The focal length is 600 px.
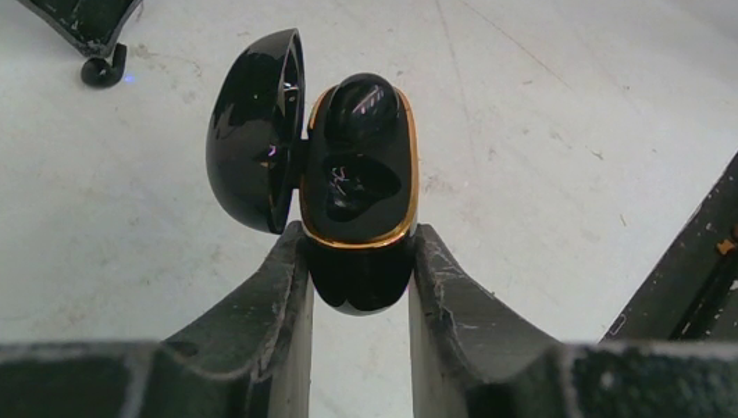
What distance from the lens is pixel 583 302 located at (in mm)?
283

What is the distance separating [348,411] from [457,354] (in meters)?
0.185

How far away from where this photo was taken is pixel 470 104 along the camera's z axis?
32.9 centimetres

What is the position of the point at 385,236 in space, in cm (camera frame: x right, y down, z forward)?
(0.3, 0.5, 10.8)

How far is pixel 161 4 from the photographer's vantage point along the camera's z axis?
33.1 cm

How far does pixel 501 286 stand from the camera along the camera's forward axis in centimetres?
28.1

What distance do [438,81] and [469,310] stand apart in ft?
0.843

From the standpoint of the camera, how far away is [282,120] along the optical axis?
4.54 inches

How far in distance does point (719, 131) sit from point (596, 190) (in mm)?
100

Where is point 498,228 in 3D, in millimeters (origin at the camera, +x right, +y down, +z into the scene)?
(64, 9, 295)

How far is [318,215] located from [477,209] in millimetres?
197

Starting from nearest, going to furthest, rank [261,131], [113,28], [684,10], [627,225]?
[261,131] → [113,28] → [627,225] → [684,10]

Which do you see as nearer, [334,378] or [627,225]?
[334,378]

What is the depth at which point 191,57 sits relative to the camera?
1.040ft

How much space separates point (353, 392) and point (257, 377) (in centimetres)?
19.3

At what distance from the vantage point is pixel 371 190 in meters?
0.114

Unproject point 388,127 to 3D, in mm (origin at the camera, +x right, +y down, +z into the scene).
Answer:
(4, -17, 124)

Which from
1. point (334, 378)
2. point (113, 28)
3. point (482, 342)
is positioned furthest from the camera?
point (113, 28)

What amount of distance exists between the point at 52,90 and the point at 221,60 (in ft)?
0.278

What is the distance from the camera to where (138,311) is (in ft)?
0.830

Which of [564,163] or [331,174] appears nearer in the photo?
[331,174]

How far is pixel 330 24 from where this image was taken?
0.342 meters

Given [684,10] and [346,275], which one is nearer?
[346,275]
